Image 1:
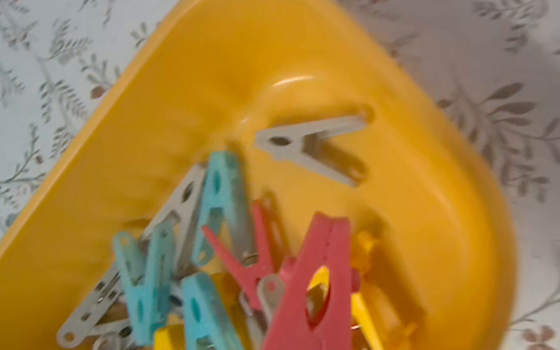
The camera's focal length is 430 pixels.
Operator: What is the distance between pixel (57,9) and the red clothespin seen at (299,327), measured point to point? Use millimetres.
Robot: 292mm
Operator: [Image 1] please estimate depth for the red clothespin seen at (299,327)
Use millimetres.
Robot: 96mm
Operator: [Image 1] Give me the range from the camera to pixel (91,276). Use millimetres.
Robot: 251mm
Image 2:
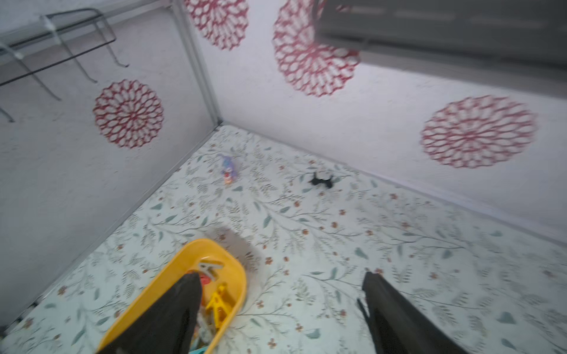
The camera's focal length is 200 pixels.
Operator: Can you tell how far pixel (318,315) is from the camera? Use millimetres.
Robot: 386mm
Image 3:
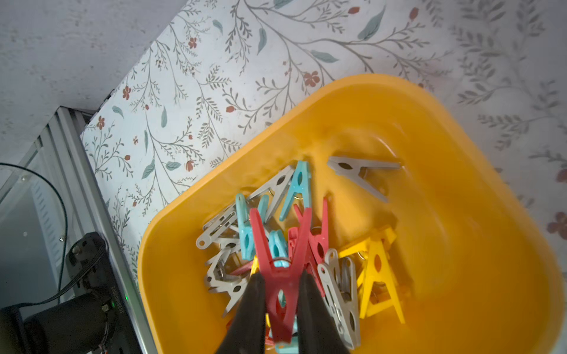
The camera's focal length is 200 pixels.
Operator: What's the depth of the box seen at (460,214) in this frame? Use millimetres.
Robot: 141mm
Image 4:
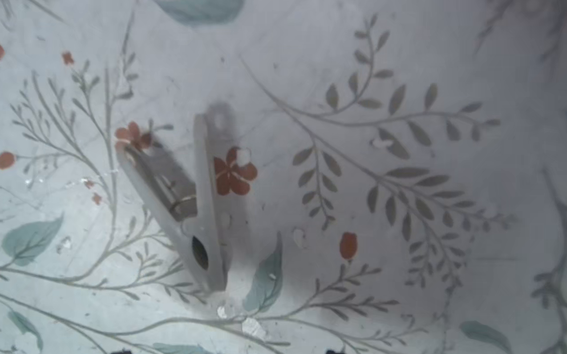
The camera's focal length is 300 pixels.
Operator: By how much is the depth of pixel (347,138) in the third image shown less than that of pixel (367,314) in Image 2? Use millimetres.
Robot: 200mm
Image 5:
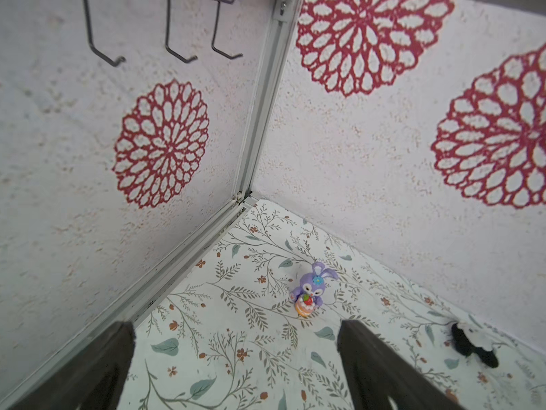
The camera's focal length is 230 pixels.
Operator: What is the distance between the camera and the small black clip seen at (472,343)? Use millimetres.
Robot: 395mm
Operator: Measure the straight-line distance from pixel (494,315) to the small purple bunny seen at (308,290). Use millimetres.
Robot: 386mm
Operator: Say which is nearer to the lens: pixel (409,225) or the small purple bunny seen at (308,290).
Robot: The small purple bunny seen at (308,290)
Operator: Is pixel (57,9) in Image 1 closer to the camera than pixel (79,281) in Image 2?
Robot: Yes
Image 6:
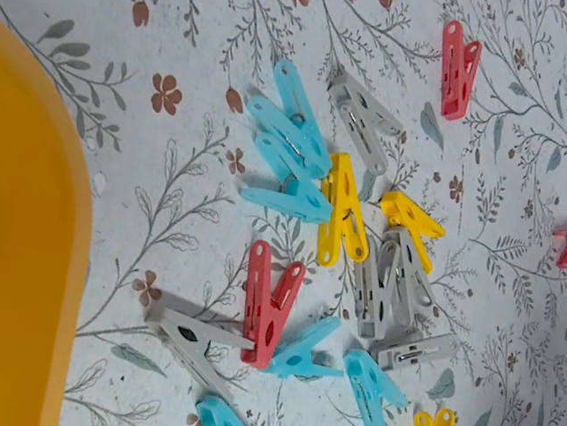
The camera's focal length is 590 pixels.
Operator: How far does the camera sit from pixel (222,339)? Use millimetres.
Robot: 265mm
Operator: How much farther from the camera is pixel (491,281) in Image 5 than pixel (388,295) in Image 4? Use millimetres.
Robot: 345mm
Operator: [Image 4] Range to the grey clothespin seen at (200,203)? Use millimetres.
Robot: 102mm
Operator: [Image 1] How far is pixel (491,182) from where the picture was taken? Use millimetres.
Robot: 117mm
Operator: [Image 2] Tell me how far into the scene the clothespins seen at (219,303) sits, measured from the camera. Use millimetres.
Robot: 390mm
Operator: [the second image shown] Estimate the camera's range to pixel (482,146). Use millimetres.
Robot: 431mm
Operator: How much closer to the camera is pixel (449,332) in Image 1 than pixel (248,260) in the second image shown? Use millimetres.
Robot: 291mm
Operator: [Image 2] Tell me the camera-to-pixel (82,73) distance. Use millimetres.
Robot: 427mm
